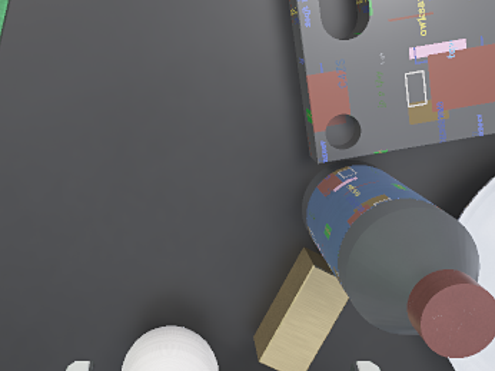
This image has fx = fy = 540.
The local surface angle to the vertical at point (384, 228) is 31°.
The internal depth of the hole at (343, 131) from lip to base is 1.2 cm.
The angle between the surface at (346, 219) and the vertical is 0°.
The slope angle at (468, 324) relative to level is 0°.
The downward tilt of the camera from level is 74°.
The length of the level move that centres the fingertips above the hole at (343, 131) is 8.5 cm.
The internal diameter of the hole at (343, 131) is 2.1 cm.
